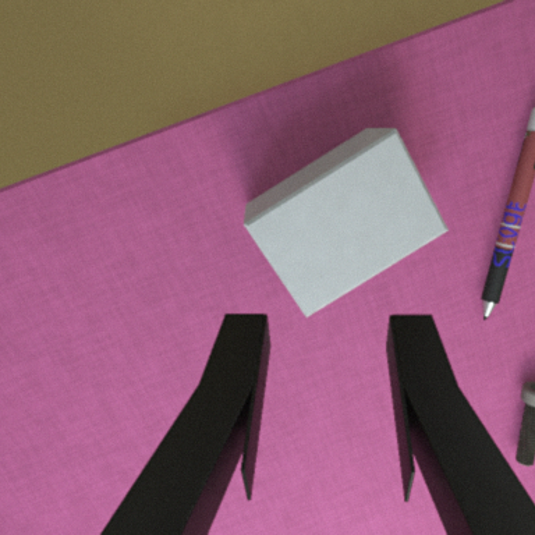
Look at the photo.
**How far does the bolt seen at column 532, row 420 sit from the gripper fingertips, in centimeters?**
About 24.0 cm

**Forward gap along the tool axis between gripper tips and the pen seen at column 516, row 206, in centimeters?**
About 14.5 cm

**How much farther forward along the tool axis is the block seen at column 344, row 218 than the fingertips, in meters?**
About 0.089 m

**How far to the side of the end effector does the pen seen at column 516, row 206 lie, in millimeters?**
105 mm to the right

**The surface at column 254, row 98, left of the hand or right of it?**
Left

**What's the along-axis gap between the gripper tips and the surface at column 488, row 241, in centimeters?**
About 14.4 cm

